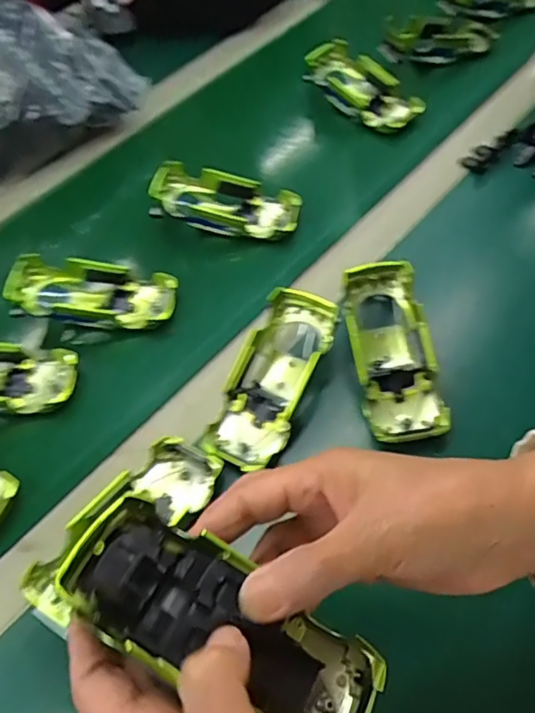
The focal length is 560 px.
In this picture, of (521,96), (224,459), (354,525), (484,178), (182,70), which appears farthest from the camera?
(182,70)

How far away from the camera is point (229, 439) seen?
399 mm

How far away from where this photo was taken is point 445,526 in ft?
0.704

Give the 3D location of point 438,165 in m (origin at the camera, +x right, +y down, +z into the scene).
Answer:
(0.165, -0.184, 0.537)

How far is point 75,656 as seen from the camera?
22.6 centimetres

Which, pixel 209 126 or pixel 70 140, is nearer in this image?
pixel 70 140

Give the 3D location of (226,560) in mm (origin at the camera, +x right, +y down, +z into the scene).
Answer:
(-17, 87, 236)

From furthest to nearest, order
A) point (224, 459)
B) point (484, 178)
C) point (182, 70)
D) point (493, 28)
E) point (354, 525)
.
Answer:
point (182, 70) > point (493, 28) > point (484, 178) > point (224, 459) > point (354, 525)

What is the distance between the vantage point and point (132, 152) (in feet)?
2.198

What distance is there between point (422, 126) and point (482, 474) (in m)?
0.477

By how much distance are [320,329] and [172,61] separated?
1.820ft

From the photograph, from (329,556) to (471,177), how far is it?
1.416 feet

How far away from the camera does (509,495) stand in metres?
0.222

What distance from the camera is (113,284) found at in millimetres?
492

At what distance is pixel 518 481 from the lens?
227 mm

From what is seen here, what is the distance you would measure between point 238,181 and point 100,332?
19.3cm

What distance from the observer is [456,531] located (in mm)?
215

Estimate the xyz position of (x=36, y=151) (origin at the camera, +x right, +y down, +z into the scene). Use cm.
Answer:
(-25.1, -22.3, 60.5)

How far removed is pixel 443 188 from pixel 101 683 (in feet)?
1.633

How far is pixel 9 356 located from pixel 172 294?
14.3 centimetres

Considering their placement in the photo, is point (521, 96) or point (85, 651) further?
point (521, 96)

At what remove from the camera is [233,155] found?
2.662 feet
